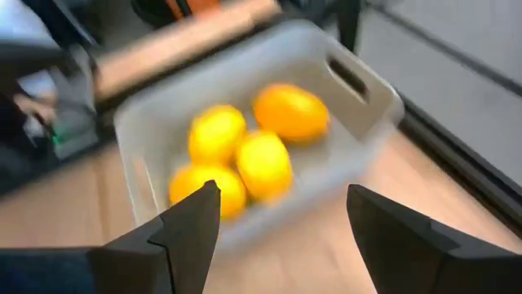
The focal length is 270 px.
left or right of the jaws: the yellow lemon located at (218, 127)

left

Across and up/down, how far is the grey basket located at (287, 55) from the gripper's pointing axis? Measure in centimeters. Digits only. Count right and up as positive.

[1.4, 5.0]

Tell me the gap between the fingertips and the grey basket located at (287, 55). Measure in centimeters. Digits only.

19.2

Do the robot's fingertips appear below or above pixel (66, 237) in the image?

above

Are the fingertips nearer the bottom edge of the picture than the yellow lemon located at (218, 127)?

yes

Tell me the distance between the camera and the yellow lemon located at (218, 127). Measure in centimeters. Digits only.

23.8

